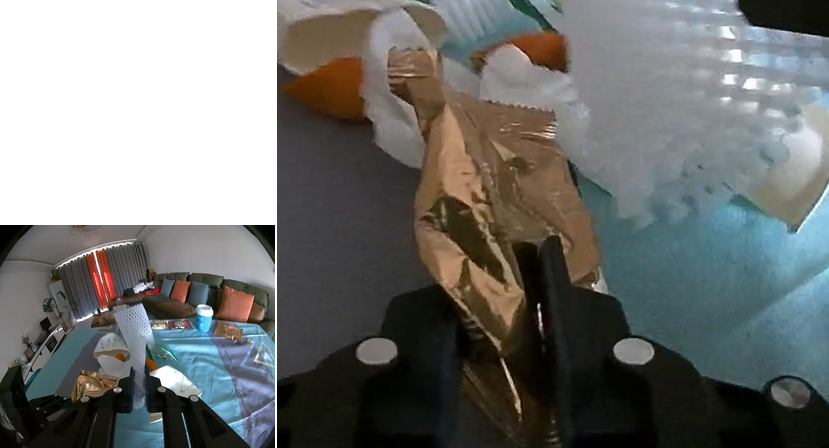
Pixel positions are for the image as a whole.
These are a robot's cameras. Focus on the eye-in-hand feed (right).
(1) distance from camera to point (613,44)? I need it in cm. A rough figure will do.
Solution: about 17 cm
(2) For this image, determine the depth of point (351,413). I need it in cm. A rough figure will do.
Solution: about 6 cm
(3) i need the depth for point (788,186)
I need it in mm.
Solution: about 168 mm
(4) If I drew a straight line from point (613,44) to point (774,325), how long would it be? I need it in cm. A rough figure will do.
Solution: about 11 cm
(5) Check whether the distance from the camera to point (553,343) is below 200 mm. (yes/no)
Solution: yes
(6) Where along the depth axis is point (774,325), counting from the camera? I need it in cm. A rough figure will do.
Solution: about 15 cm
